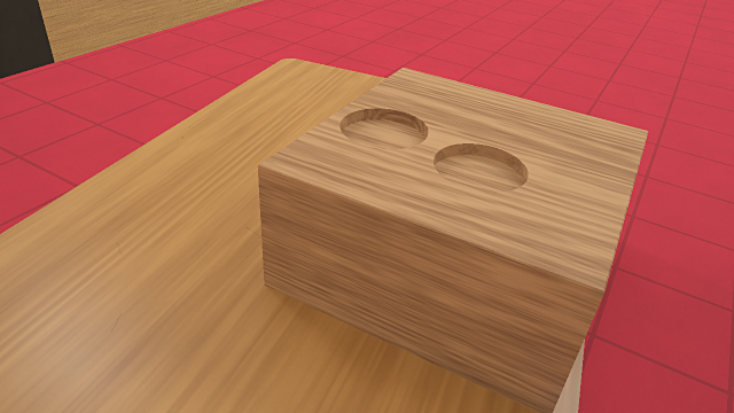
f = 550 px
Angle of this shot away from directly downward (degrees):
55°
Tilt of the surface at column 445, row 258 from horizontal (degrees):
90°
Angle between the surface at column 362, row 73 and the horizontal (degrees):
1°
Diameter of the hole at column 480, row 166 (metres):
0.038 m
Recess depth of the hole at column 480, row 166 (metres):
0.006 m
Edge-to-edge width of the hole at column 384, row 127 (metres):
0.040 m
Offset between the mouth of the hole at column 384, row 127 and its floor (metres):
0.006 m
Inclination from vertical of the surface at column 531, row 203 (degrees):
90°
